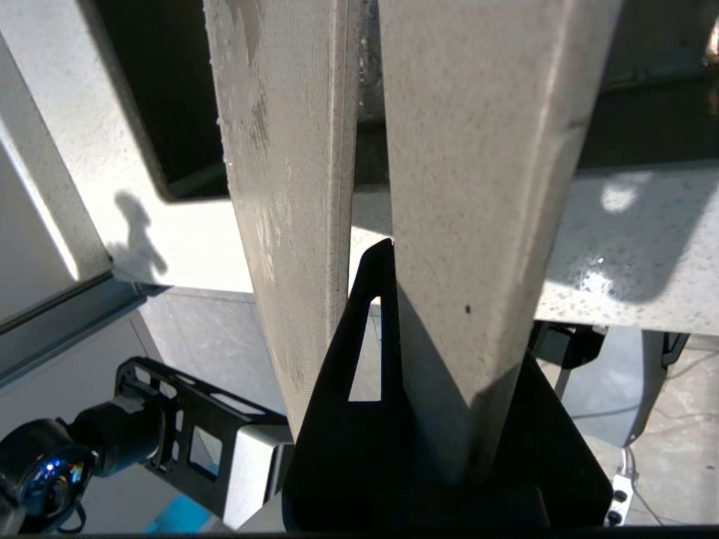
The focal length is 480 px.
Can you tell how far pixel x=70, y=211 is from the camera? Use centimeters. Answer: 59.2 centimeters
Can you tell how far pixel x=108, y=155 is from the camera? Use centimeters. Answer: 52.4 centimeters
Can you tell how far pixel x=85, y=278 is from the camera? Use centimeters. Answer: 61.0 centimeters
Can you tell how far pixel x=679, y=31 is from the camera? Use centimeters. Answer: 37.8 centimeters
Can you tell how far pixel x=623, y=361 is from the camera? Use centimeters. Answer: 95.3 centimeters
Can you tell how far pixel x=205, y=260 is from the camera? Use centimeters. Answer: 51.3 centimeters
